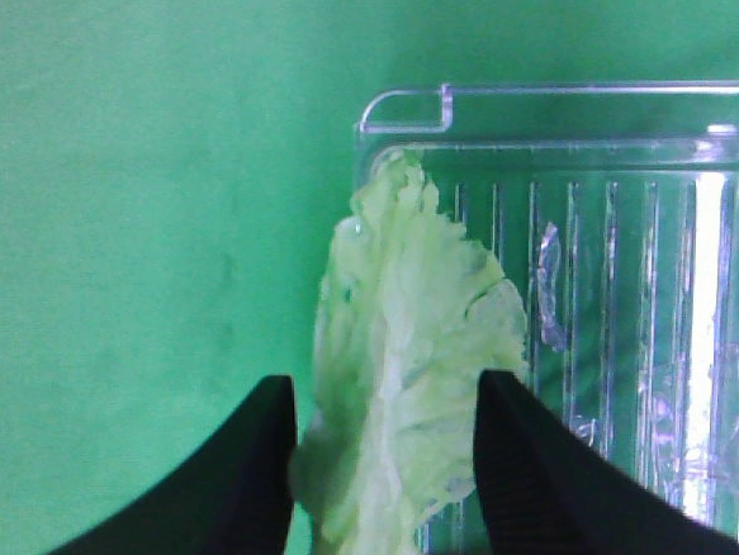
depth of the surface at (644, 218) (millimeters): 183
the surface at (616, 114) z distance from camera (millimeters): 179
the surface at (416, 532) depth from viewpoint (millimeters): 197
the surface at (615, 404) camera range (millimeters): 192
depth reading for the surface at (20, 318) (millimeters): 196
sensor-to-surface at (439, 511) distance (millimeters): 195
measured depth of the surface at (174, 209) (millimeters): 189
point-to-point distance the surface at (644, 218)–the surface at (20, 318) (millimeters): 190
